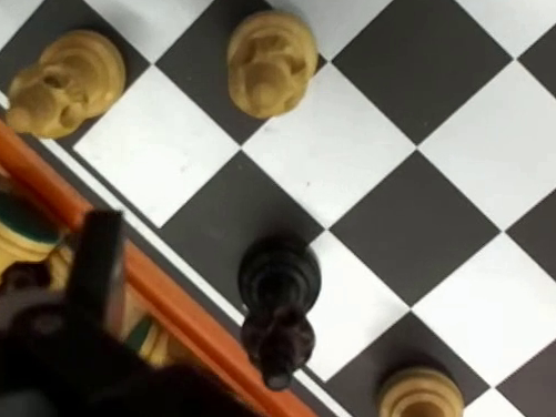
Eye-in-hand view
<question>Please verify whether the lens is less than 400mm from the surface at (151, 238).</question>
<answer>yep</answer>
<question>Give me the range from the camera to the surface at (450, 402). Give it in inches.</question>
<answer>10.9in</answer>
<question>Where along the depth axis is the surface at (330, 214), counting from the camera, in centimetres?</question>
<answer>27.0cm</answer>
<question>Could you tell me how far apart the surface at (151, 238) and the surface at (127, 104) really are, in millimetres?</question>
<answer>47mm</answer>
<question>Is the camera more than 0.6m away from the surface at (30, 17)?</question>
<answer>nope</answer>
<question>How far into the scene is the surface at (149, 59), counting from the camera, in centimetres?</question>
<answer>25.6cm</answer>
